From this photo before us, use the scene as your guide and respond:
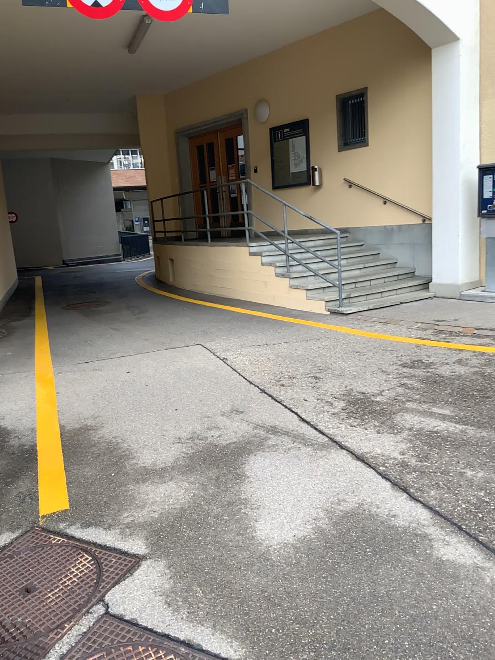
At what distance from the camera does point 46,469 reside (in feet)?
9.25

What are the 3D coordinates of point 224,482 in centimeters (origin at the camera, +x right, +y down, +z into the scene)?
(-13, 90, 311)

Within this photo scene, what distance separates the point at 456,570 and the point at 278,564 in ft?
2.44

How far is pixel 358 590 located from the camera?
220cm

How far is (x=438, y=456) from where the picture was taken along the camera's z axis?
322cm

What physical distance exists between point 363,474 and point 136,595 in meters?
1.42

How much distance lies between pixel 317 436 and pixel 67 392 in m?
2.28

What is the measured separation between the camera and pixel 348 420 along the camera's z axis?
3812 millimetres

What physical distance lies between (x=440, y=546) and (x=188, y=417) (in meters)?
2.08

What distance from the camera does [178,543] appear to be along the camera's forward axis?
2.58m

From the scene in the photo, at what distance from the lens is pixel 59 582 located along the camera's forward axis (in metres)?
2.38

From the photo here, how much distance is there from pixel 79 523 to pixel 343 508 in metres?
1.35

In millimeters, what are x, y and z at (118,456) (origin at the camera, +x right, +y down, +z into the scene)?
(-816, 853, 3502)

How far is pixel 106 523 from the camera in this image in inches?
110

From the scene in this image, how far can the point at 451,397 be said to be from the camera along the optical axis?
4109 millimetres

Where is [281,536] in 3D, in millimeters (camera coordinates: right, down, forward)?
(164, 1010, 2592)

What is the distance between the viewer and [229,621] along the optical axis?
209 cm
